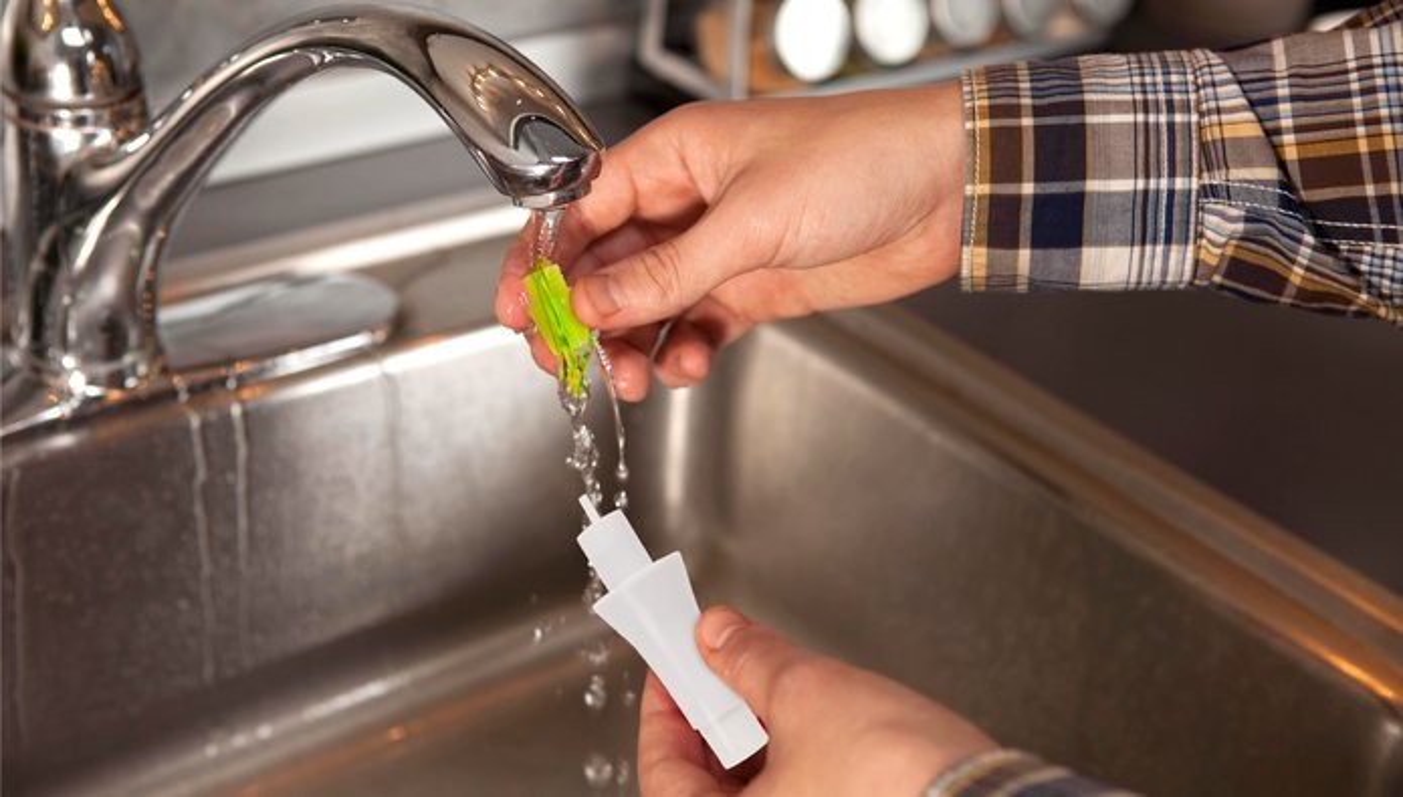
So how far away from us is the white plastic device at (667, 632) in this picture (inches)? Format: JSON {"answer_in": 30.8}
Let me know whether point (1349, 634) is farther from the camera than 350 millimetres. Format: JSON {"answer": true}
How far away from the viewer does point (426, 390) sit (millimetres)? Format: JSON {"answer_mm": 1007}
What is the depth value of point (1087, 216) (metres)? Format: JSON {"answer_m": 0.903}
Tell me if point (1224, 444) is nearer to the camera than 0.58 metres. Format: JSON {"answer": false}
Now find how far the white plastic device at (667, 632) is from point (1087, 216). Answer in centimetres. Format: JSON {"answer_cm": 22.5}
